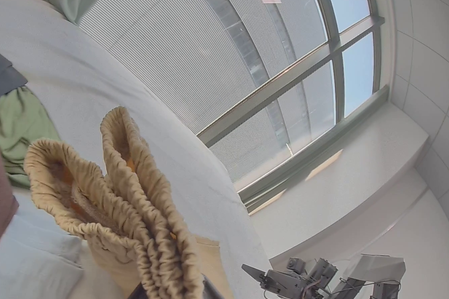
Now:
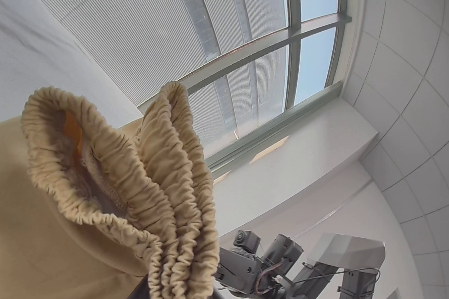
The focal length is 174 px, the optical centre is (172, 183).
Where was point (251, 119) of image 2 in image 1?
[304, 134]
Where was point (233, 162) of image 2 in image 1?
[289, 179]
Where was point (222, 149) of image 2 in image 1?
[278, 168]
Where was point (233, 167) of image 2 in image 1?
[289, 185]
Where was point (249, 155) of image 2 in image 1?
[305, 172]
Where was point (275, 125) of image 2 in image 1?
[328, 139]
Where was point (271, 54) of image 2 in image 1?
[316, 70]
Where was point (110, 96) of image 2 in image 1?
[181, 135]
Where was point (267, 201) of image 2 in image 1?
[325, 217]
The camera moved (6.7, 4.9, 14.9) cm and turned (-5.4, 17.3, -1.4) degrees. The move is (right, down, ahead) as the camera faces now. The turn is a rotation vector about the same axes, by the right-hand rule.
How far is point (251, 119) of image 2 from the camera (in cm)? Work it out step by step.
Match in image 1: (304, 134)
Lens distortion: too large to triangulate
Estimated depth: about 179.8 cm
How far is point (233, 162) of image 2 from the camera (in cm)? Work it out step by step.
Match in image 1: (289, 179)
Lens distortion: too large to triangulate
Estimated depth: about 200.4 cm
